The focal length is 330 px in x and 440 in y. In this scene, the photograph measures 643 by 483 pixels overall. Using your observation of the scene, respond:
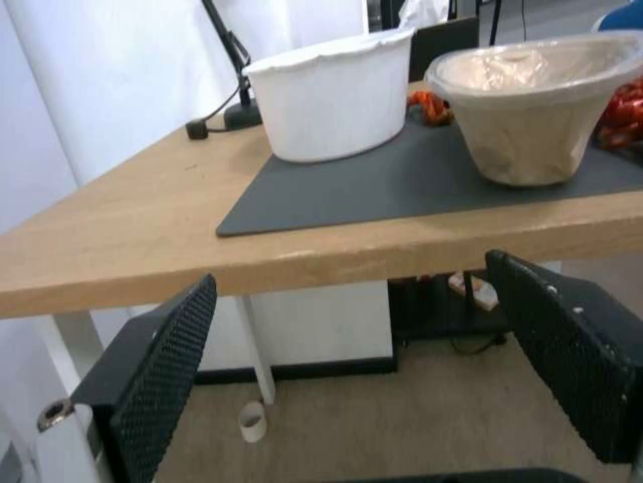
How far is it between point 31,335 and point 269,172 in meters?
0.803

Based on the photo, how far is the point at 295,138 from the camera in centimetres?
37.6

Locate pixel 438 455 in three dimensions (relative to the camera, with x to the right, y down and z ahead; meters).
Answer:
(0.327, 0.442, 0.902)

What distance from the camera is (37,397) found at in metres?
0.805

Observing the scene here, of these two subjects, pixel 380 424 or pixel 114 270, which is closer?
pixel 114 270

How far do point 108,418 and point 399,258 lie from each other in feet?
0.619

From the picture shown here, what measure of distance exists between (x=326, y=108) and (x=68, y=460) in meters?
0.326

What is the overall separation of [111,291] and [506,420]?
1.045m

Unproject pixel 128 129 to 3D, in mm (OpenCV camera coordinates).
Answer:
(-537, -241, 895)

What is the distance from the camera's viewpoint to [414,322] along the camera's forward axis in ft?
3.903

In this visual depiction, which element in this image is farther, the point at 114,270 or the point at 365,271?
the point at 114,270

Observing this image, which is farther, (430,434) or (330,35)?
(430,434)

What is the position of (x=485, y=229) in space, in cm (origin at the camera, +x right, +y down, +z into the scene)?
(11.2, -0.8, 22.0)

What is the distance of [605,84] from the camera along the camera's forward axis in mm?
171

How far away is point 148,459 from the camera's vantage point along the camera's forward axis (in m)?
0.078

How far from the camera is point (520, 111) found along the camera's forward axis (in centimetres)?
19.6

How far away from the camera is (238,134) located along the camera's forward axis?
2.011 ft

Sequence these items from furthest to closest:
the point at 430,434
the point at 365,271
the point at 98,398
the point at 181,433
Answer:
the point at 181,433
the point at 430,434
the point at 365,271
the point at 98,398

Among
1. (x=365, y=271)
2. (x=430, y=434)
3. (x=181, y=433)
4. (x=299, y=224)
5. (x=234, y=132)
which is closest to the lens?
(x=365, y=271)

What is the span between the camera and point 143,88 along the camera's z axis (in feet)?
2.791

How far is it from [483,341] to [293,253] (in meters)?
1.129

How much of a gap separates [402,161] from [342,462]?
799 millimetres

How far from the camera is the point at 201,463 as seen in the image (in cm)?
101.5
